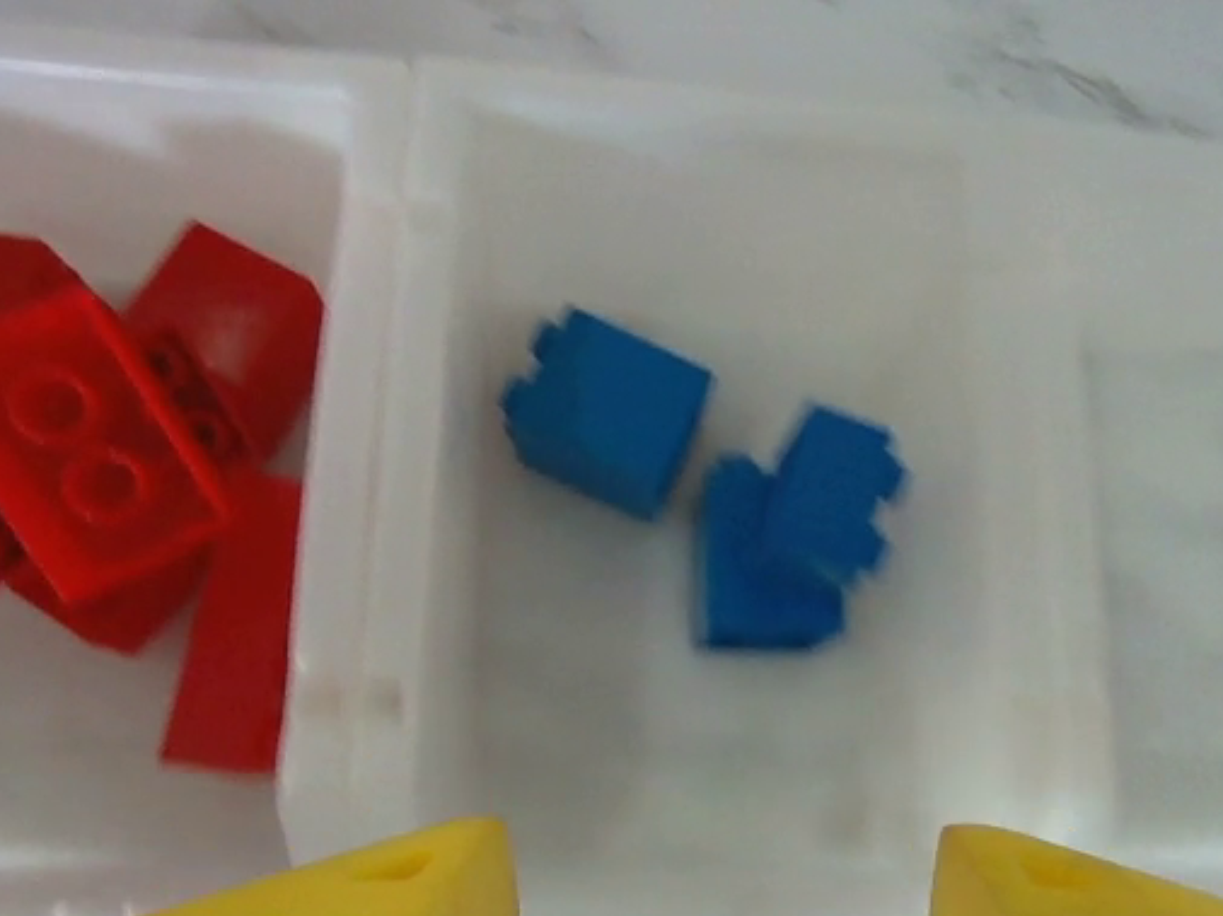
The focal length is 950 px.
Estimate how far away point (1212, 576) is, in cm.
26.5
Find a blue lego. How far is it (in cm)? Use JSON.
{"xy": [605, 421], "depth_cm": 19.6}
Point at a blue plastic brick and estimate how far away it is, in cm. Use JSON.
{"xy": [842, 470], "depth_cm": 18.9}
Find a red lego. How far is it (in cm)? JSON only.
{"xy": [228, 706], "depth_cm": 19.4}
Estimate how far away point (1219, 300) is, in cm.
24.1
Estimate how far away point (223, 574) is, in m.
0.20
